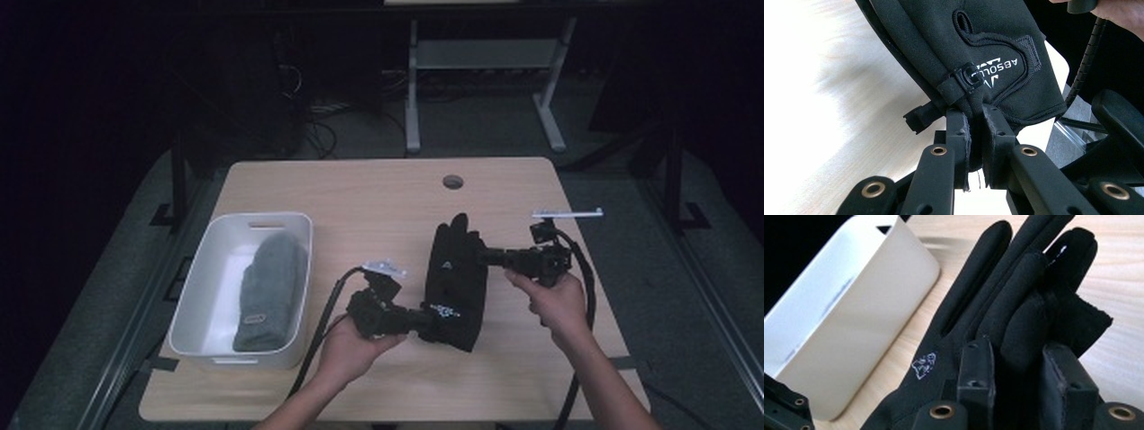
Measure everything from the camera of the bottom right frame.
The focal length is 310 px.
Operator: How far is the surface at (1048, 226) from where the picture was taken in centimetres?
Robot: 9.6 cm.
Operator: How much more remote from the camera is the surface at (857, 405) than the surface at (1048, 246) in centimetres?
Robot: 28.0 cm.
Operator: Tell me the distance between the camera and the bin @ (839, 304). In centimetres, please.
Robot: 34.5 cm.
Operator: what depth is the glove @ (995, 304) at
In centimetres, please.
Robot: 10.0 cm.
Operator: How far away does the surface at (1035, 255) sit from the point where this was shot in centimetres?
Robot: 9.3 cm.
